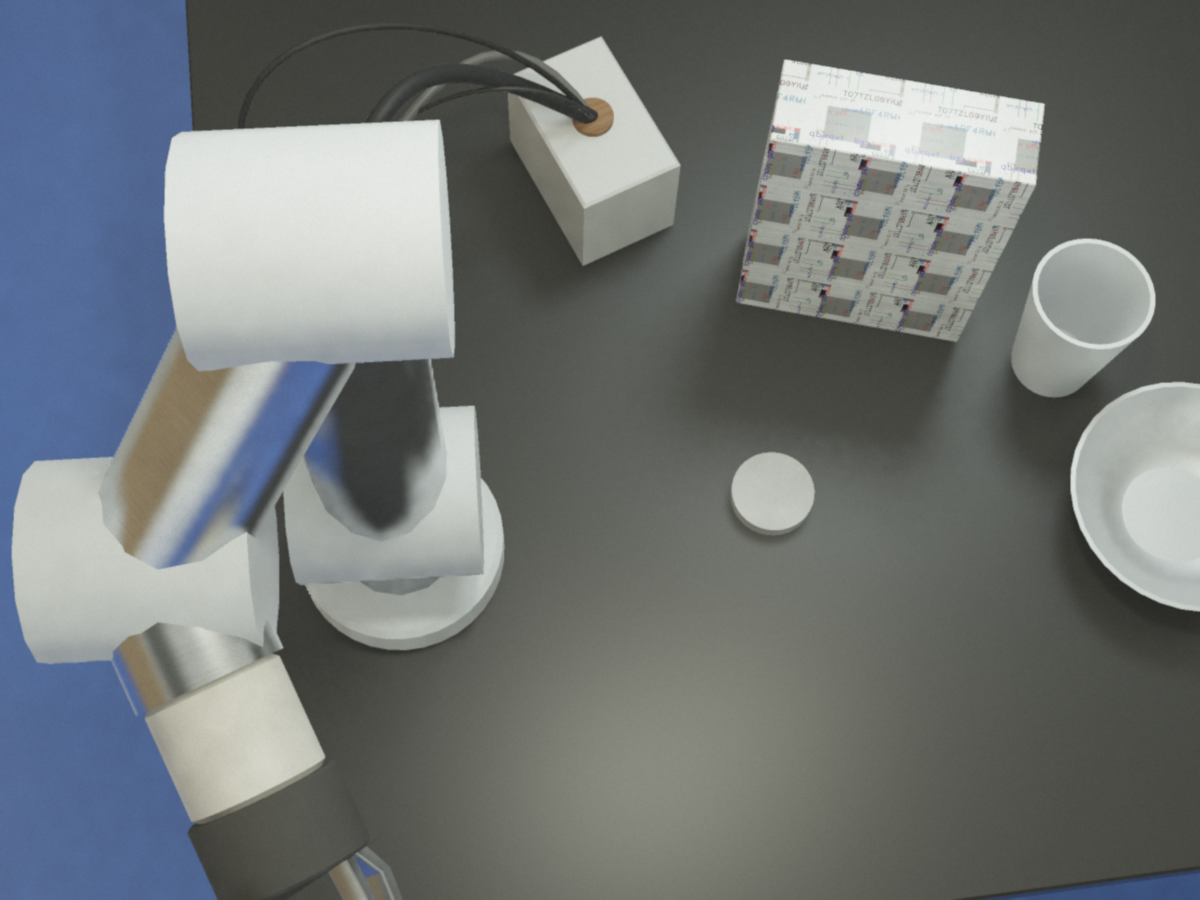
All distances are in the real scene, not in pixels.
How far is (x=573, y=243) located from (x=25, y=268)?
1.100 m

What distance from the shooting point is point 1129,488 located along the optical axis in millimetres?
1187

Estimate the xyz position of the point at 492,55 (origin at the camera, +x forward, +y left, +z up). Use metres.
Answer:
(1.142, 0.071, 0.261)

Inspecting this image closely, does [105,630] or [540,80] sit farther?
[540,80]

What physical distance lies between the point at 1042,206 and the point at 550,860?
593 mm

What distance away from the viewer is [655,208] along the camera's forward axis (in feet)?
4.001

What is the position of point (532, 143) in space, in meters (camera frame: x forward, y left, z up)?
(1.220, 0.048, 0.216)

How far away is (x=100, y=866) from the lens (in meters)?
1.845

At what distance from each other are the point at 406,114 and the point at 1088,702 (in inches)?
23.10

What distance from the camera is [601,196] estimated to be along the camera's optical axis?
3.830 ft

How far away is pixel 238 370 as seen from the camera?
0.755 m

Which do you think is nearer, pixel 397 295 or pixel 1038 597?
pixel 397 295

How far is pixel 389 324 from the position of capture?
2.381 feet

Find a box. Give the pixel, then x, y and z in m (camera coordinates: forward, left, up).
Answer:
(886, 199), at (1.070, -0.177, 0.155)

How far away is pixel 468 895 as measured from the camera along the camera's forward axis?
42.65 inches

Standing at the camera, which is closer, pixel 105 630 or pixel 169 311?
pixel 105 630

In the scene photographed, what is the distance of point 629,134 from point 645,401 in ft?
0.605

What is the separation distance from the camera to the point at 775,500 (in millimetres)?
1171
